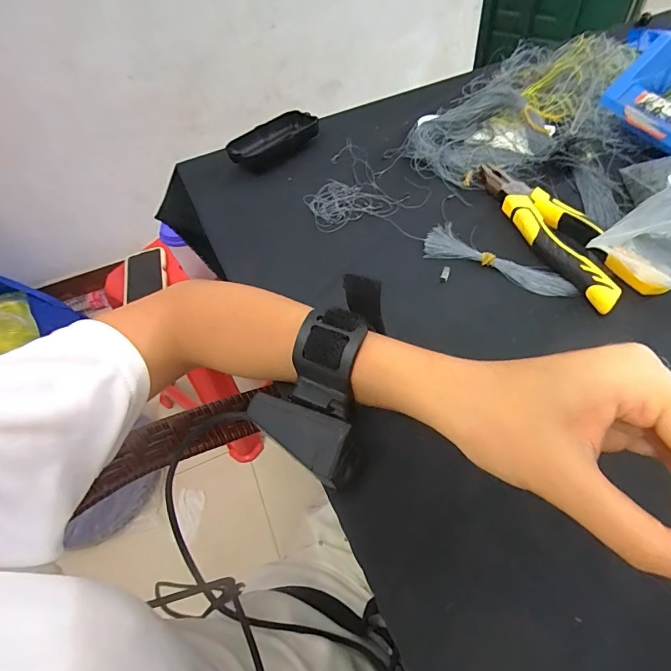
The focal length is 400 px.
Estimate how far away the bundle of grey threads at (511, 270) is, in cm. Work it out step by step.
Edges: (424, 239), (577, 290)
True size parallel to the image plane ≈ 13.1 cm
Size in pixels = sqrt((577 - 424)^2 + (290 - 239)^2) = 161 px
Depth = focal length * true size / size in pixels = 400 * 13.1 / 161 = 32.5 cm
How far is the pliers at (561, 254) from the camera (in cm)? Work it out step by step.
Edges: (483, 166), (645, 295)
True size parallel to the image plane ≈ 17.3 cm
Size in pixels = sqrt((645 - 483)^2 + (295 - 166)^2) = 207 px
Depth = focal length * true size / size in pixels = 400 * 17.3 / 207 = 33.4 cm
